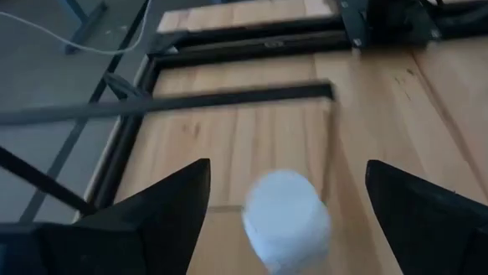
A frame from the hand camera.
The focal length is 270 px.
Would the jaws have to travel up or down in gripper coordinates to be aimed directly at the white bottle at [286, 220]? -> down
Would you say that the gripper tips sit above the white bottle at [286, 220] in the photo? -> yep
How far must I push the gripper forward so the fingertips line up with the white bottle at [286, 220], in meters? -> 0.017m
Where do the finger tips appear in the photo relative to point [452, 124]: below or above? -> below
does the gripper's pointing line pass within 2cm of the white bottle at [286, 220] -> nope
